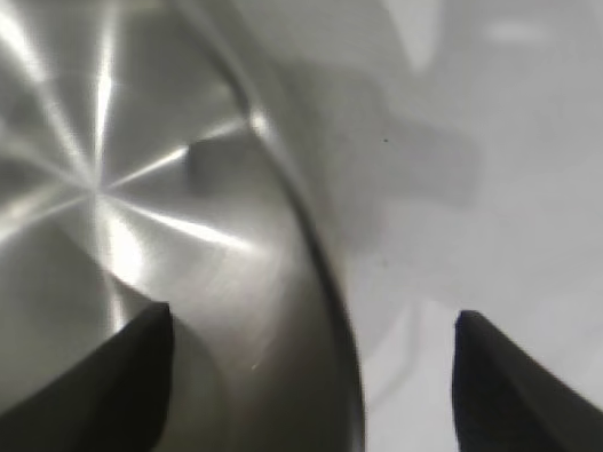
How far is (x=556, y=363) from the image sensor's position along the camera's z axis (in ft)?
0.71

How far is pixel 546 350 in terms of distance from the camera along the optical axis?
0.707 ft

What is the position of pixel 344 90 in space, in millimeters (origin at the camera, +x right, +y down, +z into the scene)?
(15, -48, 205)

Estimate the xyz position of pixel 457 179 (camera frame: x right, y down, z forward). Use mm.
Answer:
(54, -16, 203)

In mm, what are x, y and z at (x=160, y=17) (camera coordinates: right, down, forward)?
(-52, -77, 217)

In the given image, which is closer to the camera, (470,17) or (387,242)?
(470,17)

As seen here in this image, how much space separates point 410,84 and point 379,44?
17 millimetres

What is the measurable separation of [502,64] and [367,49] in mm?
44

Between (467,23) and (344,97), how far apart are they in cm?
4.8

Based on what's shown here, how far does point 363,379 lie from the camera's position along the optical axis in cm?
24.6

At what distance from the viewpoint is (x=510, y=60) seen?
182 mm

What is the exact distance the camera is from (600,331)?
205 millimetres

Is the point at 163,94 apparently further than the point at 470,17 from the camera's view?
Yes

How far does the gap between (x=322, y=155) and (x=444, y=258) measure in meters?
0.06

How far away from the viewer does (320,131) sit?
21.5cm

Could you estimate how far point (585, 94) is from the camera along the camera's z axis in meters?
0.18

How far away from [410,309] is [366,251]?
0.094 feet

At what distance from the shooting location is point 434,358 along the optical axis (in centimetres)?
23.3

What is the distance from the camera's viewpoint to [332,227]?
230mm

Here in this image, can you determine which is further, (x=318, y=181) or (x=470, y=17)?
(x=318, y=181)

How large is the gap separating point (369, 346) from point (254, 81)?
115 mm
